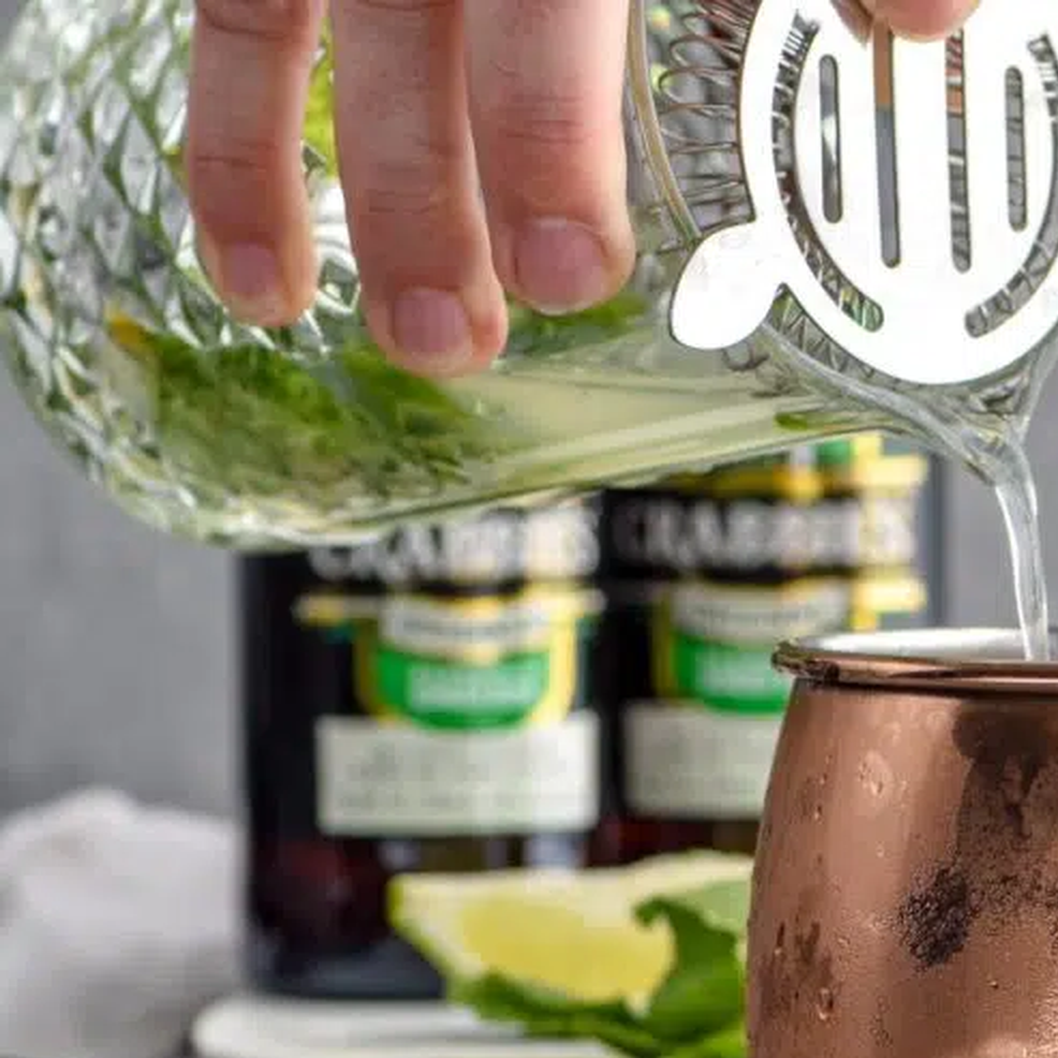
Figure out whether the mint sprig at [674, 1007] or the dark brown bottle at [413, 730] is nearer the camera. Use a full sentence.
Answer:
Of the dark brown bottle at [413, 730] and the mint sprig at [674, 1007], the lower depth value goes to the mint sprig.
Work out whether the point at [363, 666] or the point at [827, 262] is the more distant one. Use a full sentence.
Answer:
Of the pair the point at [363, 666] and the point at [827, 262], the one farther out is the point at [363, 666].
So how far away from us is the point at [629, 78] in this picture in cm? Use a full sentence.
Answer:
The camera is separated from the point at [629, 78] by 71.5 cm.
Is the point at [717, 417] at less than 140 cm from the camera? (yes/no)
Answer:
Yes.
